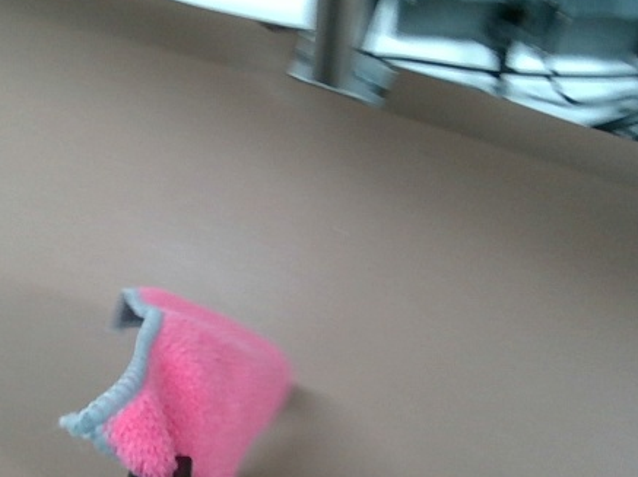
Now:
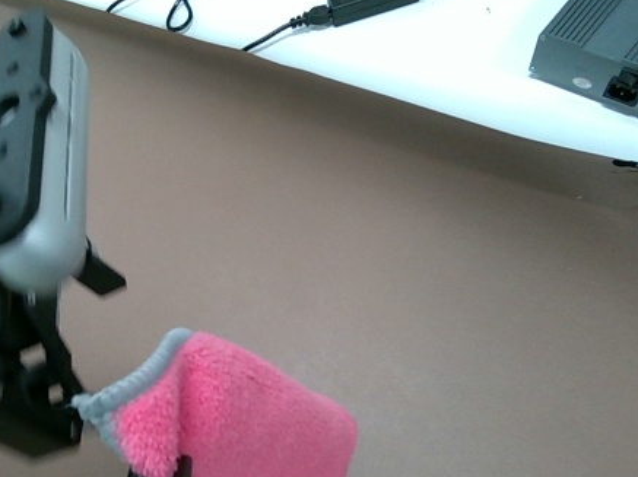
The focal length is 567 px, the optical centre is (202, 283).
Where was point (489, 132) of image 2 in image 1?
[160, 0]
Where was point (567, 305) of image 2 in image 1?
[226, 181]
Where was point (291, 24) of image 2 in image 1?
out of view
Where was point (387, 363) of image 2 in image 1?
[65, 263]
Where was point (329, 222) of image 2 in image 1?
[5, 119]
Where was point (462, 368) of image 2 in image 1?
[133, 258]
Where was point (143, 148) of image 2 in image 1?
out of view
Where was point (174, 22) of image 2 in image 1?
out of view
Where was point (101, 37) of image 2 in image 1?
out of view
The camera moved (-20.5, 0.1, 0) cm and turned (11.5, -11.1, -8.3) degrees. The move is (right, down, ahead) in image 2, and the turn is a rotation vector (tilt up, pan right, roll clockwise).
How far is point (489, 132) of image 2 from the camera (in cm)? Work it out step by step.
In image 1: (160, 0)
Lens distortion: small
With the camera's turn undone = (160, 0) rotated by (-11.5, 11.1, 8.3) degrees = (300, 133)
Disparity in x = 300 - 489 = -189 px
Pixels from centre = 300 - 202 = 98 px
Depth = (focal length * move right - pixels from centre * move ahead) / disparity = (567 * (-20.5) - 98 * 0) / (-189) = (-11623.5 - 0) / (-189) = -11623.5 / (-189) = 61.5 cm
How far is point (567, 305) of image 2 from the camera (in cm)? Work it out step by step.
In image 1: (226, 181)
Lens distortion: small
With the camera's turn undone = (226, 181) rotated by (-11.5, 11.1, 8.3) degrees = (344, 307)
Disparity in x = 344 - 567 = -223 px
Pixels from centre = 344 - 202 = 142 px
Depth = (focal length * move right - pixels from centre * move ahead) / disparity = (567 * (-20.5) - 142 * 0) / (-223) = (-11623.5 - 0) / (-223) = -11623.5 / (-223) = 52.1 cm
